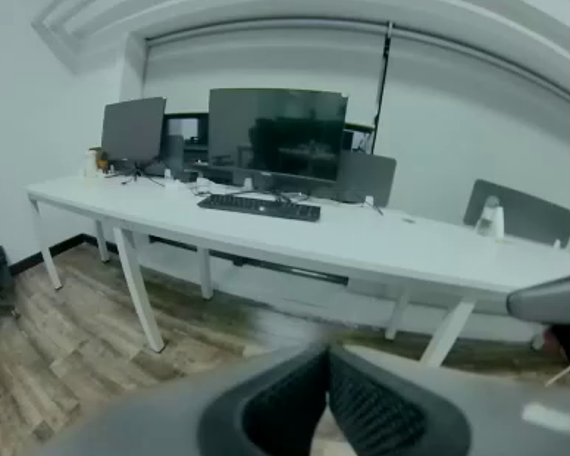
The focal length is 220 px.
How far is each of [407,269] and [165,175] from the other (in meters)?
1.41

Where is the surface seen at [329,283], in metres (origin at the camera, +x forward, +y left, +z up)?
(1.582, -0.327, -0.411)

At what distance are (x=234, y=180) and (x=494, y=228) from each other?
4.351 ft

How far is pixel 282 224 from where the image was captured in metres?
0.70

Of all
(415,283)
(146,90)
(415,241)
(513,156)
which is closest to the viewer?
(415,283)

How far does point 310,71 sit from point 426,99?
69.3 centimetres

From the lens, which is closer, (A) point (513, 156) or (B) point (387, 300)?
(A) point (513, 156)

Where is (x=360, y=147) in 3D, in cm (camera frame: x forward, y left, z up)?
(121.2, -43.5, 48.0)

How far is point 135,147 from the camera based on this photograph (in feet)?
4.01

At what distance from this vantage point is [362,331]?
4.048ft

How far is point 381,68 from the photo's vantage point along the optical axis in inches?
40.39

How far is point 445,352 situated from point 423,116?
118.5cm

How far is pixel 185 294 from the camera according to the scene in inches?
59.43

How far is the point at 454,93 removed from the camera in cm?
91.5

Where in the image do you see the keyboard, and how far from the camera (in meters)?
[259,208], 0.778 meters

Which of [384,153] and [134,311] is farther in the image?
[134,311]

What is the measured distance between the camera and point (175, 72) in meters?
1.43

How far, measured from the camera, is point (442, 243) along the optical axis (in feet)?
2.09
